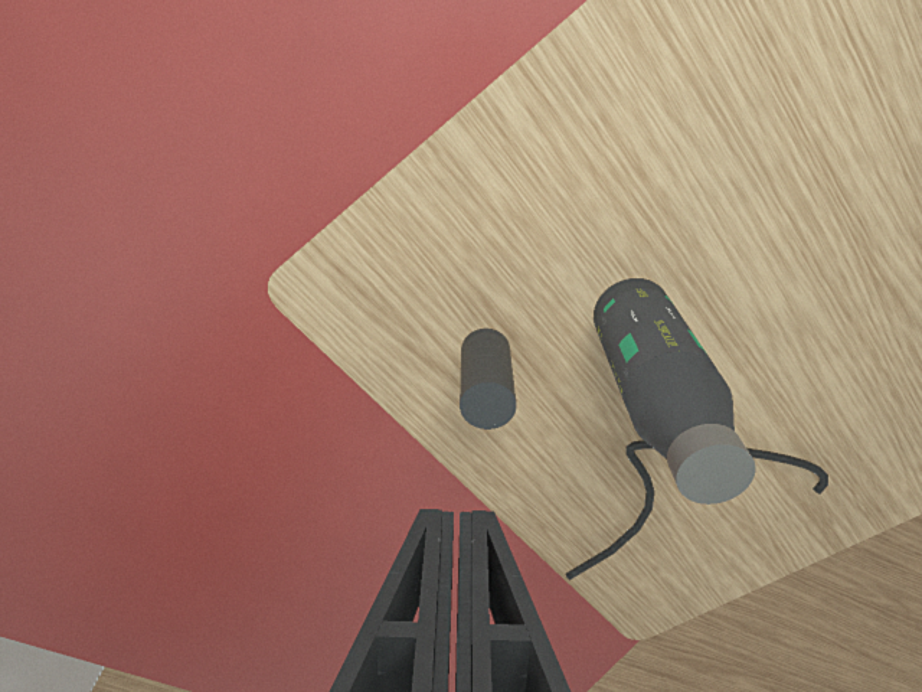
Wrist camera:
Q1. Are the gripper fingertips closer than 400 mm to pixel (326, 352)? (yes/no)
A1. Yes.

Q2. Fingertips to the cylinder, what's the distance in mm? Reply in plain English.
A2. Close to 208 mm.

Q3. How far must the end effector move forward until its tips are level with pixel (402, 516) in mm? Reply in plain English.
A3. Close to 249 mm.

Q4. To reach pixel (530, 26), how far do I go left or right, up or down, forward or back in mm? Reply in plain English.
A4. Pixel (530, 26) is 30 mm right, 77 mm up and 246 mm forward.

